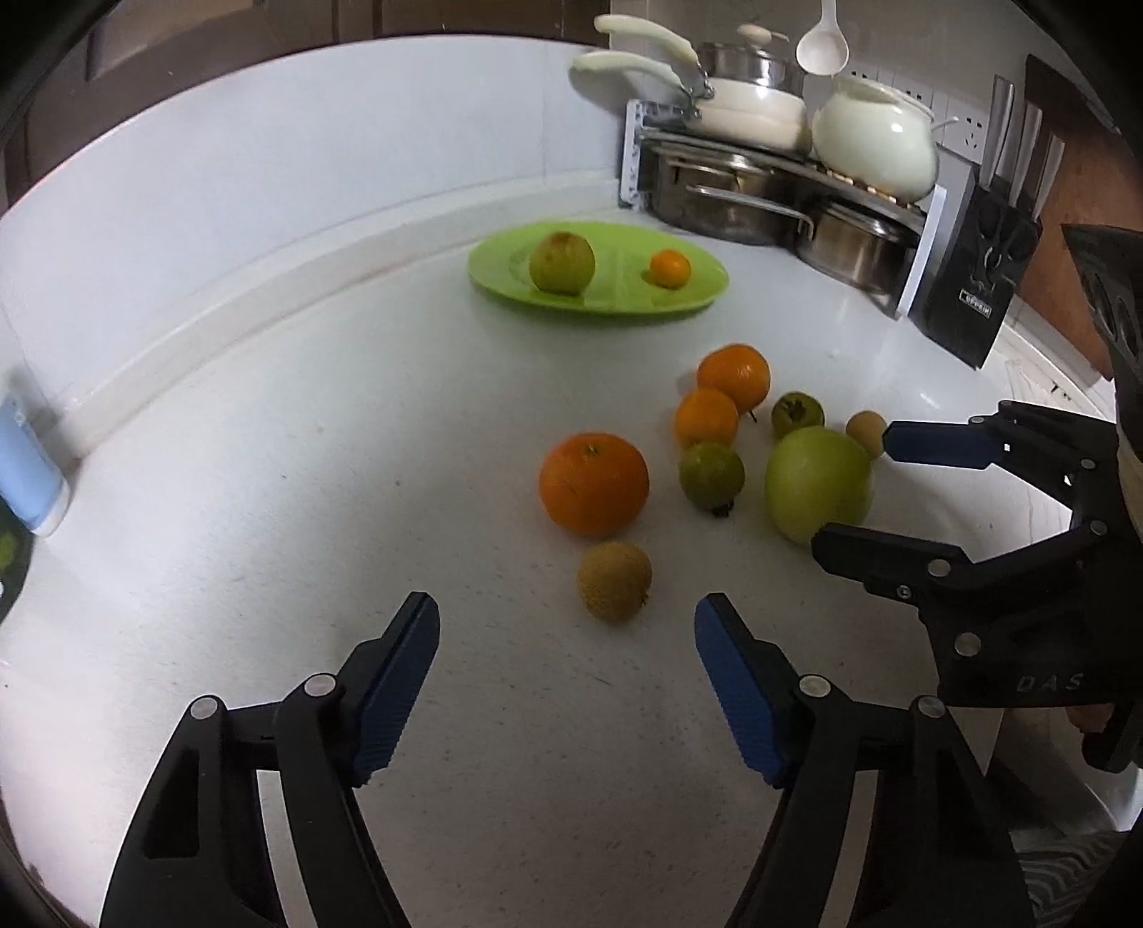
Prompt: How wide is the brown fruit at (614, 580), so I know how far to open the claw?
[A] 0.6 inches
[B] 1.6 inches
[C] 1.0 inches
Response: C

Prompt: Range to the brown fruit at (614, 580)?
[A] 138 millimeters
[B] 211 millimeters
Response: A

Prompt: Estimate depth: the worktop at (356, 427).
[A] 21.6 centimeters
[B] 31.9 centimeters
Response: A

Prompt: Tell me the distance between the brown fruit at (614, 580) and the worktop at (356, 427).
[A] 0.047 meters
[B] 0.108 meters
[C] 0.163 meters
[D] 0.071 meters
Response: C

